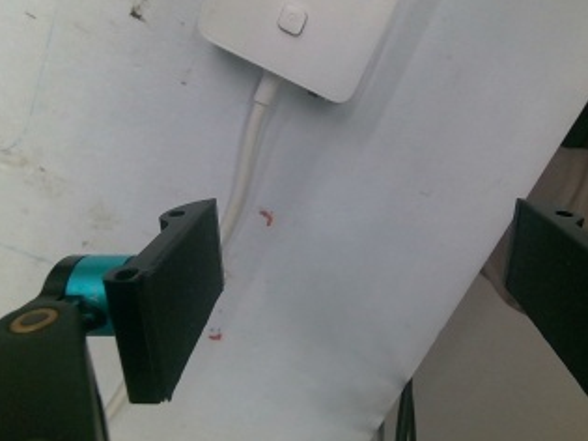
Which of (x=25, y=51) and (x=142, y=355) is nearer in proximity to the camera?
(x=142, y=355)

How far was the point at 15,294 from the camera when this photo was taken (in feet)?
0.941

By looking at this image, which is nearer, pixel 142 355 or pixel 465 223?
pixel 142 355

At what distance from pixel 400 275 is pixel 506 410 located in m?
1.054

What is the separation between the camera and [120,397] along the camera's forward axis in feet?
1.003

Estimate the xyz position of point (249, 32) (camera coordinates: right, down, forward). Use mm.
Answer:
(-22, -93, 201)

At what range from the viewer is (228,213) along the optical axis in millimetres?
260

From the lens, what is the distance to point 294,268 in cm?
27.0

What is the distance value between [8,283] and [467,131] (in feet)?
1.030

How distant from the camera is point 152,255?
0.264 feet

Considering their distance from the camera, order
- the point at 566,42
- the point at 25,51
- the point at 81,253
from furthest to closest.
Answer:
the point at 81,253
the point at 25,51
the point at 566,42

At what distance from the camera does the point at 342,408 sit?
0.987 feet

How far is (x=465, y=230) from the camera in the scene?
253 millimetres

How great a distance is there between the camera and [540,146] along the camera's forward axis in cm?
23.4

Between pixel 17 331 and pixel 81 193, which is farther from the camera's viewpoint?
pixel 81 193

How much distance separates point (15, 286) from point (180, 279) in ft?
0.847

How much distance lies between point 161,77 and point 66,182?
0.090 m

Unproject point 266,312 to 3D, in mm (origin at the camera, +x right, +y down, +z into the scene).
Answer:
(-19, 64, 281)

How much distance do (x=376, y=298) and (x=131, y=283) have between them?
221 mm

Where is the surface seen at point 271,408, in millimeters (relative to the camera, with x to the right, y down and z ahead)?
(-16, 140, 303)

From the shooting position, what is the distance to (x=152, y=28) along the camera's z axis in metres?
0.232

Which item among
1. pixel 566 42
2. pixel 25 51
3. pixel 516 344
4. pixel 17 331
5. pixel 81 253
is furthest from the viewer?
pixel 516 344

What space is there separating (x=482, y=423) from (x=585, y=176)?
961mm
